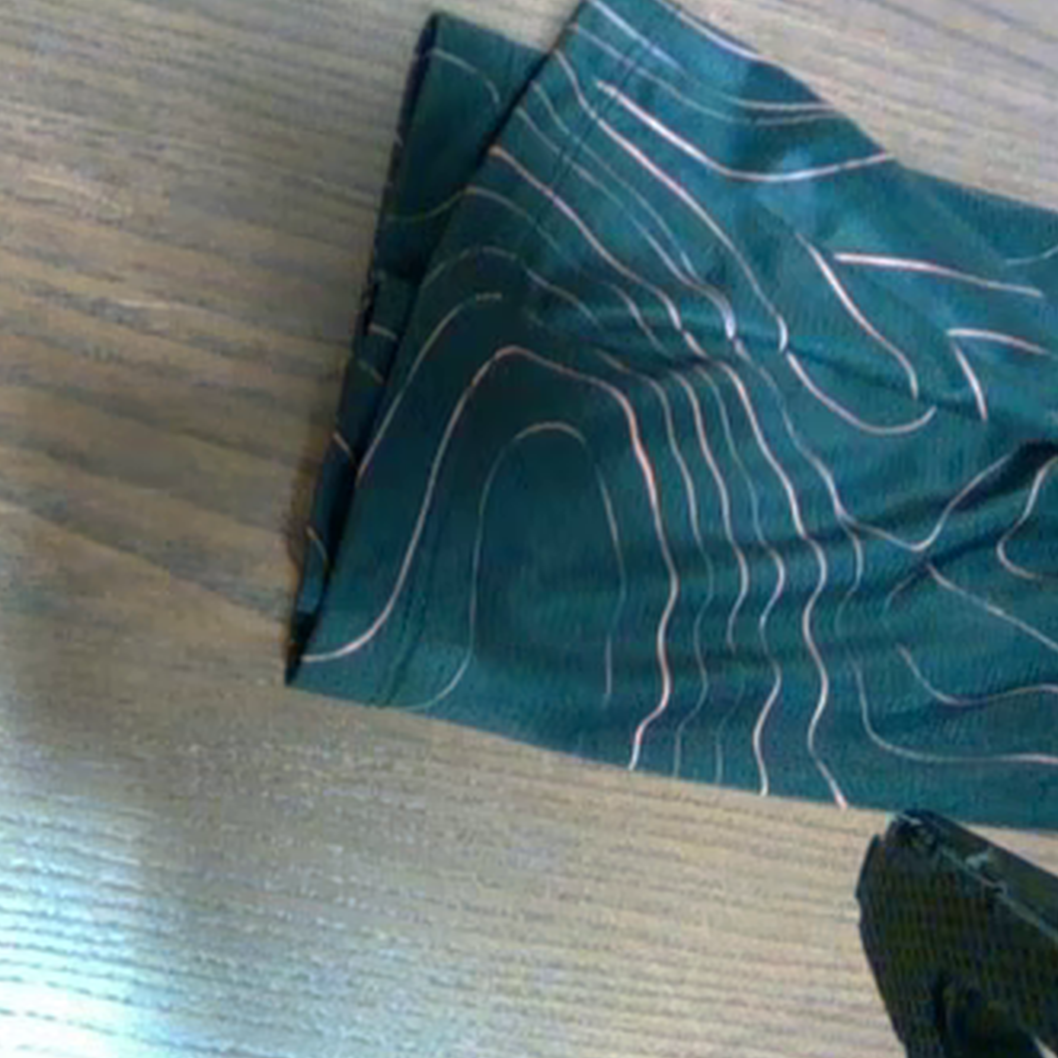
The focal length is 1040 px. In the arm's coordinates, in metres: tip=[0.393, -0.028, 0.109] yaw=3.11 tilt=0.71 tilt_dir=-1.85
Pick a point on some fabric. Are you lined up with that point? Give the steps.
Fabric: pixel (855, 484)
Spot straight below the gripper: (251, 798)
Offset right in the image ≈ 0.135 m
Offset up in the image ≈ 0.069 m
Image right, in the arm's axes = (cos(yaw), sin(yaw)) = (cos(3.11), sin(3.11)) = (-1.000, 0.032)
Image up, in the arm's axes = (-sin(yaw), cos(yaw)) = (-0.032, -1.000)
Move = offset right × image right + offset up × image up = 0.135 × (-1.000, 0.032) + 0.069 × (-0.032, -1.000) = (-0.137, -0.065) m
Target = tip + move = (0.393, -0.028) + (-0.137, -0.065) = (0.256, -0.093) m
Length of the move = √((-0.137)² + (-0.065)²) = 0.152 m
Lined up (within 0.02 m)? 0.152 ≥ 0.02, so no
